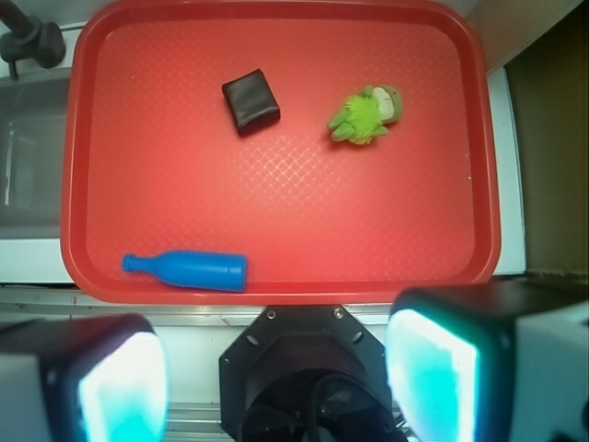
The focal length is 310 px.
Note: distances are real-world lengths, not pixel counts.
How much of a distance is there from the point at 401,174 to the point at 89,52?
331 millimetres

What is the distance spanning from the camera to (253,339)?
26.5cm

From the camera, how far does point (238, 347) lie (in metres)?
0.264

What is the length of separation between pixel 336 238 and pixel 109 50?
29.5cm

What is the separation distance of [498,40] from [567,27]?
0.063 meters

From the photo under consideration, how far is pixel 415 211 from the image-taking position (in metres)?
0.292

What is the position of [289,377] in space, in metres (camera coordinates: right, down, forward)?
(0.006, 0.099, 0.195)

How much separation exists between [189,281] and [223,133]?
142mm

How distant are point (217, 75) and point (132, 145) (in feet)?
0.350

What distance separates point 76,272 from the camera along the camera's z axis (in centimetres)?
26.5

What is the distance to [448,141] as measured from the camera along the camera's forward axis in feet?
0.975

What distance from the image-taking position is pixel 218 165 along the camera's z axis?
28.8cm

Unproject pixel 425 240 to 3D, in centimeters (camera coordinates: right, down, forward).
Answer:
(14.0, 1.5, 29.1)

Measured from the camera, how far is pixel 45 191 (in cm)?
28.4

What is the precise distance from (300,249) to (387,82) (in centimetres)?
18.8

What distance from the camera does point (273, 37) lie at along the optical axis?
0.297 meters

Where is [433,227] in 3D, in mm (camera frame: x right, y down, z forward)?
(149, 2, 292)

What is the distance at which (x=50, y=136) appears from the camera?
0.287 m
